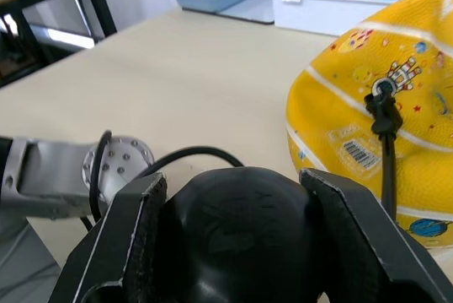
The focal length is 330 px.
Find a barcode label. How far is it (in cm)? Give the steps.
Pixel: (355, 150)
Edge pixels: (345, 142), (374, 165)
Size in pixels = sqrt((374 - 345)^2 + (165 - 142)^2) = 37 px
Actual size ≈ 2.7 cm
Distance from the camera = focal length * actual size / size in pixels = 330 * 2.7 / 37 = 24.1 cm
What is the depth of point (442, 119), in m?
0.215
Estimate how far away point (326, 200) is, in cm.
8.2
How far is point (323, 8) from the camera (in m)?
0.524
